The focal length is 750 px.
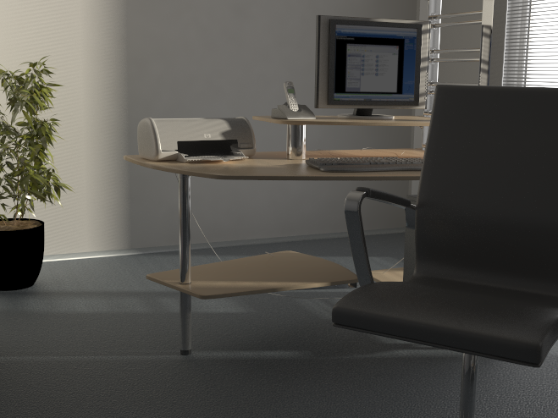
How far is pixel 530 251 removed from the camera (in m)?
1.97

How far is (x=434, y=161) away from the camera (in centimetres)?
212

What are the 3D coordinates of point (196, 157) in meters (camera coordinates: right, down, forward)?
(-0.32, -0.20, 2.89)

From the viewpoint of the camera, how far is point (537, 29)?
423 centimetres

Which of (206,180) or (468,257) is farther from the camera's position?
(206,180)

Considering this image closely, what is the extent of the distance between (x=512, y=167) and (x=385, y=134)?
311cm

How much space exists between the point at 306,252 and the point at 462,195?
2.58 metres

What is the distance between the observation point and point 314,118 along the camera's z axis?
3081 millimetres

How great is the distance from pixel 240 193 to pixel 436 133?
2.69m

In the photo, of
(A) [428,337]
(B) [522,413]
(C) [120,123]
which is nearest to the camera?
(A) [428,337]

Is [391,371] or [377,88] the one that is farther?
[377,88]

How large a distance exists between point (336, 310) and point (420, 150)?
75.8 inches

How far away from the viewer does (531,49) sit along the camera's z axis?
13.5 ft

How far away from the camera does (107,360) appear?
2835 mm

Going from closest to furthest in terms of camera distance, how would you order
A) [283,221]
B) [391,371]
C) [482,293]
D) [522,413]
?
[482,293] → [522,413] → [391,371] → [283,221]

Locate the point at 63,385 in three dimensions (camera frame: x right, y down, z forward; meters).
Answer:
(-0.74, 0.60, 2.61)

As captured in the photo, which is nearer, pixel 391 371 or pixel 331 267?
pixel 391 371

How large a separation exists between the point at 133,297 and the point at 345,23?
5.37ft

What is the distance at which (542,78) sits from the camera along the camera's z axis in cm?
405

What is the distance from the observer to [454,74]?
4676mm

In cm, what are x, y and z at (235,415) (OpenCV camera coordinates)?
(-14, 65, 239)

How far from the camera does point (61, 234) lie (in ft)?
14.3

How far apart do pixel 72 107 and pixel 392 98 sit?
1.96 metres
